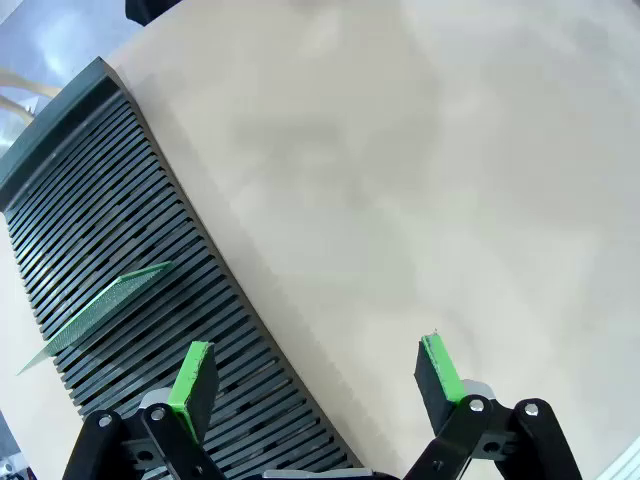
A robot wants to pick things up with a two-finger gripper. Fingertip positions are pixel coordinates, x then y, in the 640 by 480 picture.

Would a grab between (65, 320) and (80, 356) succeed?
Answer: Yes

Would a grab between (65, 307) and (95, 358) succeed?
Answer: Yes

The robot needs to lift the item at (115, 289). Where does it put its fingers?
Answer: [[86, 298], [114, 331]]

